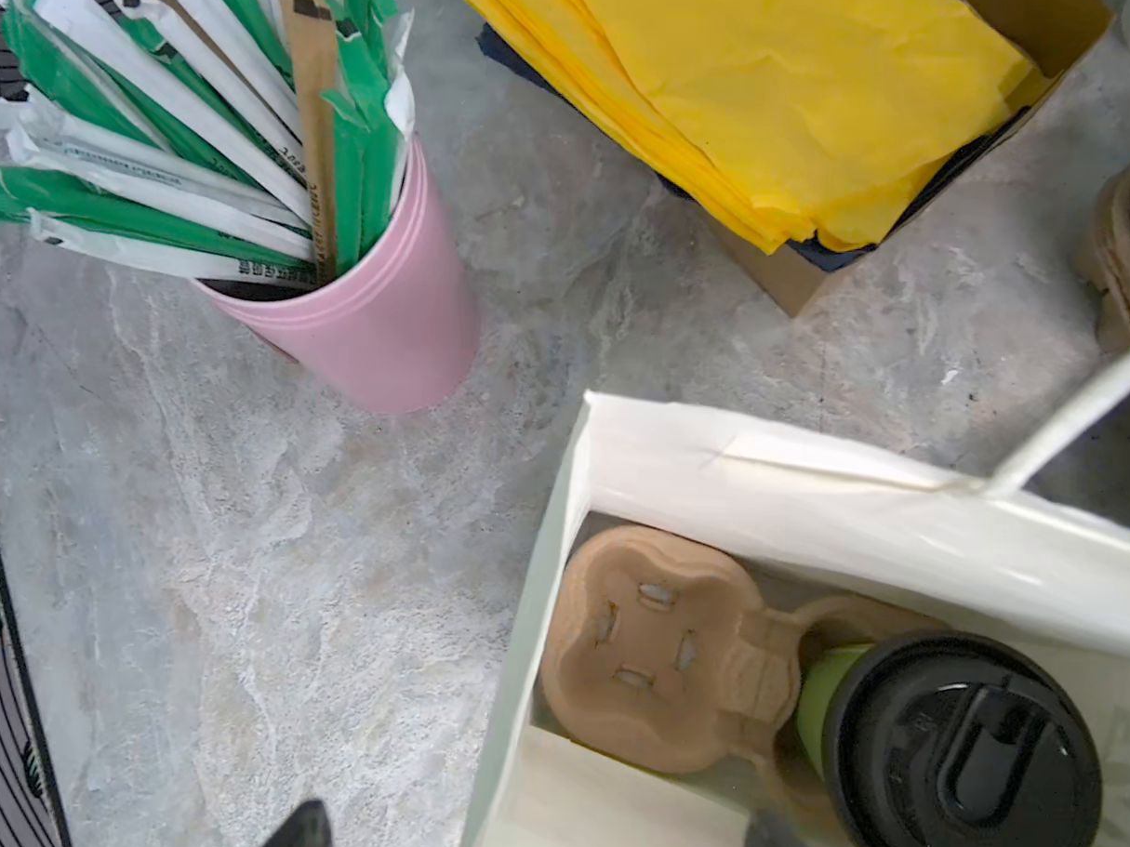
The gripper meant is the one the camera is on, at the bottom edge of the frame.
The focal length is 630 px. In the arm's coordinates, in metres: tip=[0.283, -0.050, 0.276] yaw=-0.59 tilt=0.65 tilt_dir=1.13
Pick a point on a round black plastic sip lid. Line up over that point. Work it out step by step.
Round black plastic sip lid: at (959, 770)
Going straight down, the gripper lands at: (579, 655)
Gap right in the image ≈ 0.130 m
Gap up in the image ≈ -0.021 m
Image right, in the arm's axes = (cos(yaw), sin(yaw)) = (cos(-0.59), sin(-0.59)) = (0.831, -0.556)
Image up, in the arm's axes = (-sin(yaw), cos(yaw)) = (0.556, 0.831)
Move = gap right * image right + gap up * image up = 0.130 * (0.831, -0.556) + (-0.021) * (0.556, 0.831) = (0.096, -0.090) m
New position = tip + move = (0.283, -0.050) + (0.096, -0.090) = (0.379, -0.140) m
Length of the move = sqrt(0.096^2 + (-0.090)^2) = 0.132 m
Lined up already (within 0.02 m)? 0.132 >= 0.02, so no
